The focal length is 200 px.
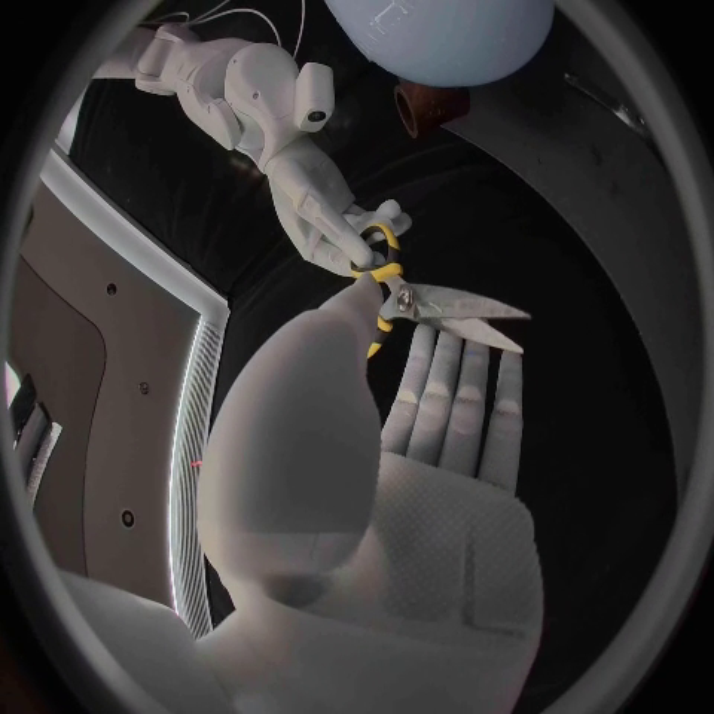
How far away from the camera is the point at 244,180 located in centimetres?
87.8

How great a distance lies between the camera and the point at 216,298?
1.38m

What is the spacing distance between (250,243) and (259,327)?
533mm

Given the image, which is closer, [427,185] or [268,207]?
[427,185]

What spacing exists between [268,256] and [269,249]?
1.63 inches

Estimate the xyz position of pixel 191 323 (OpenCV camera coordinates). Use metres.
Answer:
(-1.220, -0.204, 1.151)

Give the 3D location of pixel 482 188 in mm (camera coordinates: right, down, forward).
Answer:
(449, -500, 554)

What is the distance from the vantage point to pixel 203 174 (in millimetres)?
762

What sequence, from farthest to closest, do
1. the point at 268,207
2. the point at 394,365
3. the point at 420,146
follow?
the point at 268,207
the point at 420,146
the point at 394,365

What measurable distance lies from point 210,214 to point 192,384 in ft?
2.98

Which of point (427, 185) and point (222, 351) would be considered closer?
point (427, 185)

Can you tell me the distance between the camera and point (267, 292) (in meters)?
1.12

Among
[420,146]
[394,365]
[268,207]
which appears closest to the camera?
[394,365]

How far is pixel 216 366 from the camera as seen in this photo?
1.26 meters

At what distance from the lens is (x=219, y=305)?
1.39 metres

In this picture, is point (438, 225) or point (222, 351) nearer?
point (438, 225)

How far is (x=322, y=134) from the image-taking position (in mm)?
782

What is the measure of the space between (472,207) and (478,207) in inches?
0.83

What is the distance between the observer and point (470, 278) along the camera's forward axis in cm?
50.0

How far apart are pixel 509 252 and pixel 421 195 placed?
40.6 cm

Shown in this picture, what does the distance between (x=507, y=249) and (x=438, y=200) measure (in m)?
0.32

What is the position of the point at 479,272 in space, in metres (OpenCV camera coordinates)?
(0.338, -0.194, 0.491)

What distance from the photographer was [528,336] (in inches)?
15.18
